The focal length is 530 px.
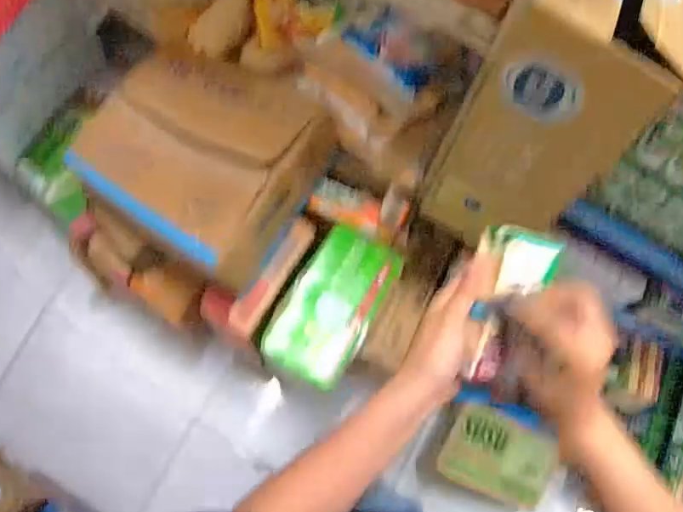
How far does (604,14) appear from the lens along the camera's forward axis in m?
0.412

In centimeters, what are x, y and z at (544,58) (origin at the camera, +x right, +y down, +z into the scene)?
(19.0, -18.6, 44.4)

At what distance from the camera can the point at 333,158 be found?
92.4 centimetres

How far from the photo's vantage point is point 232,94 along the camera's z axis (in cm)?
84.0

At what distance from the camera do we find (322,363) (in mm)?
896

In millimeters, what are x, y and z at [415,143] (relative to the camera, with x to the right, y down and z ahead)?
(123, -188, 853)

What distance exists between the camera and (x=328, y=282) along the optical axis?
2.930 ft

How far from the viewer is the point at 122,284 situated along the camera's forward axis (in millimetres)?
1034

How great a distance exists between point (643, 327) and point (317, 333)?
56.7 cm

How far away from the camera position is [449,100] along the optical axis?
0.783m

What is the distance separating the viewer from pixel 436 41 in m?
0.744

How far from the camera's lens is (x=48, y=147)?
109.1cm

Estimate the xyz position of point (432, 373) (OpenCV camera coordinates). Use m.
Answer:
(0.062, 0.084, 0.364)

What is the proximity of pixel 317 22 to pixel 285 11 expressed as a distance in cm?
7.1
